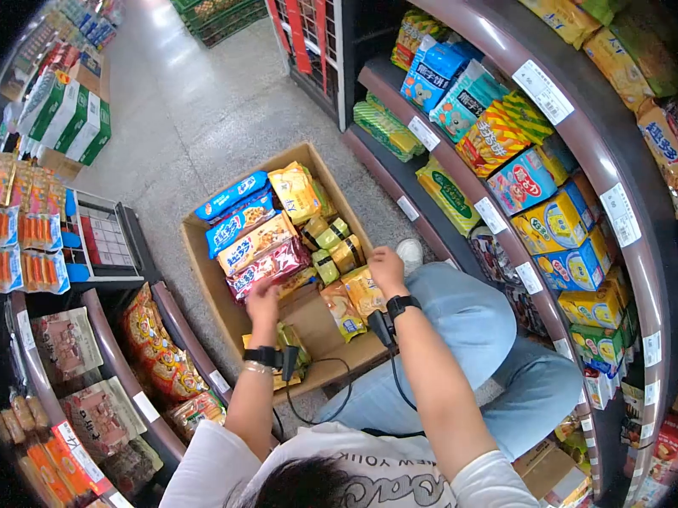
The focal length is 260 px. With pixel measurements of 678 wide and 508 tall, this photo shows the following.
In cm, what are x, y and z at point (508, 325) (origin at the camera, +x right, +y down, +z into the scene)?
(26.5, 11.3, 33.7)

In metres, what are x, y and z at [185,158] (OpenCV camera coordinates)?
(-0.669, -0.410, 0.935)

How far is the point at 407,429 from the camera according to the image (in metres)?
0.350

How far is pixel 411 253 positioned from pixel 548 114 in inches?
24.84

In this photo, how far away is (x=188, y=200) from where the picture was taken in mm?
917

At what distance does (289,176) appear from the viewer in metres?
0.637

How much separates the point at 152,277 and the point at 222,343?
37.1 cm

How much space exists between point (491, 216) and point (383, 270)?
26.2 centimetres

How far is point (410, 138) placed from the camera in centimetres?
69.4

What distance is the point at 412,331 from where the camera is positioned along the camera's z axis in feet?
1.205

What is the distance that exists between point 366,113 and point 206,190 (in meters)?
0.661

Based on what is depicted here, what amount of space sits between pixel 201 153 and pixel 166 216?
0.988ft

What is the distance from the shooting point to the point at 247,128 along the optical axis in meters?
0.929

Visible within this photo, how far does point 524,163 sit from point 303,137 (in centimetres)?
78.3

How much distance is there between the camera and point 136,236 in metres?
0.881

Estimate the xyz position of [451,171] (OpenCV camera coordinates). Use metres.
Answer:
(0.240, -0.178, 0.505)

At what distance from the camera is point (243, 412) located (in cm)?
34.5

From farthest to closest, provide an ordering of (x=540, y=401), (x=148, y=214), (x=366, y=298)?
(x=148, y=214)
(x=366, y=298)
(x=540, y=401)

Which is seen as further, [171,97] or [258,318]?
[171,97]

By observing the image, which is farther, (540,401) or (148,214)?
(148,214)

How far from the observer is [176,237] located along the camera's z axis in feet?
3.036

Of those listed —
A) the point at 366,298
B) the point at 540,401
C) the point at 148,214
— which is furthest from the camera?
the point at 148,214
